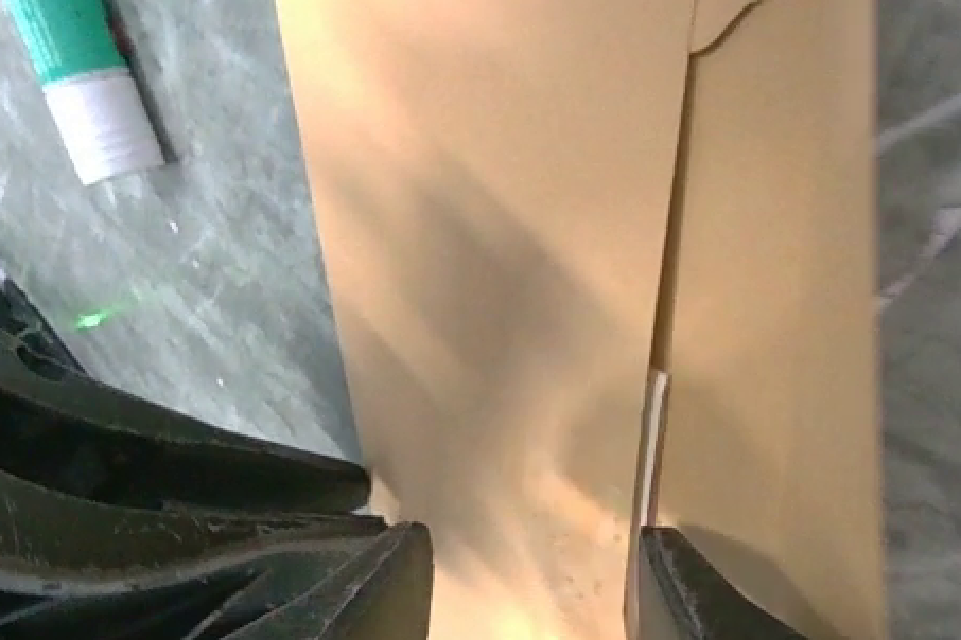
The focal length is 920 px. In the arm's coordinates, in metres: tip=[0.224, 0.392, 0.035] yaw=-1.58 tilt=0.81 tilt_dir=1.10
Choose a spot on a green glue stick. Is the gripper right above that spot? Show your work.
Green glue stick: at (56, 24)
Where the gripper would land: (614, 493)
Offset right in the image ≈ -0.149 m
Offset up in the image ≈ 0.065 m
Image right, in the arm's axes = (cos(yaw), sin(yaw)) = (cos(-1.58), sin(-1.58)) = (-0.009, -1.000)
Image up, in the arm's axes = (-sin(yaw), cos(yaw)) = (1.000, -0.009)
Move = offset right × image right + offset up × image up = -0.149 × (-0.009, -1.000) + 0.065 × (1.000, -0.009) = (0.066, 0.148) m
Target = tip + move = (0.224, 0.392) + (0.066, 0.148) = (0.290, 0.540) m
Distance to move = √(0.066² + 0.148²) = 0.162 m
Lined up (within 0.02 m)? 0.162 ≥ 0.02, so no
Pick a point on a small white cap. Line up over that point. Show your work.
Small white cap: at (94, 102)
Where the gripper would land: (614, 493)
Offset right in the image ≈ -0.143 m
Offset up in the image ≈ 0.049 m
Image right, in the arm's axes = (cos(yaw), sin(yaw)) = (cos(-1.58), sin(-1.58)) = (-0.009, -1.000)
Image up, in the arm's axes = (-sin(yaw), cos(yaw)) = (1.000, -0.009)
Move = offset right × image right + offset up × image up = -0.143 × (-0.009, -1.000) + 0.049 × (1.000, -0.009) = (0.050, 0.143) m
Target = tip + move = (0.224, 0.392) + (0.050, 0.143) = (0.274, 0.535) m
Distance to move = √(0.050² + 0.143²) = 0.151 m
Lined up before the move (within 0.02 m)? 0.151 ≥ 0.02, so no
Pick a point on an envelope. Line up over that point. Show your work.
Envelope: at (582, 92)
Where the gripper would land: (614, 493)
Offset right in the image ≈ -0.008 m
Offset up in the image ≈ 0.066 m
Image right, in the arm's axes = (cos(yaw), sin(yaw)) = (cos(-1.58), sin(-1.58)) = (-0.009, -1.000)
Image up, in the arm's axes = (-sin(yaw), cos(yaw)) = (1.000, -0.009)
Move = offset right × image right + offset up × image up = -0.008 × (-0.009, -1.000) + 0.066 × (1.000, -0.009) = (0.066, 0.007) m
Target = tip + move = (0.224, 0.392) + (0.066, 0.007) = (0.290, 0.399) m
Distance to move = √(0.066² + 0.007²) = 0.066 m
Lined up before the move (within 0.02 m)? 0.066 ≥ 0.02, so no
